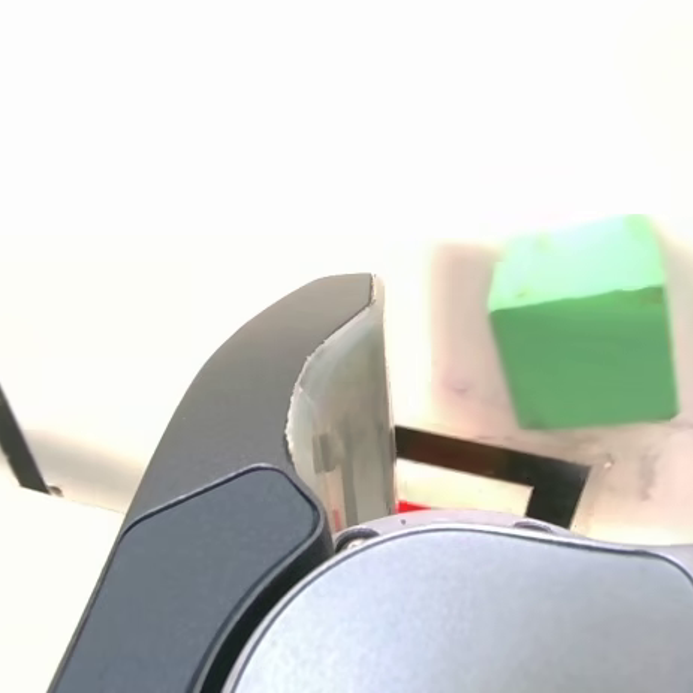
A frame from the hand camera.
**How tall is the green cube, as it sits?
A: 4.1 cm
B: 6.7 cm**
A

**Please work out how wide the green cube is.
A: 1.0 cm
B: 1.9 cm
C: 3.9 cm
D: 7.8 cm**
C

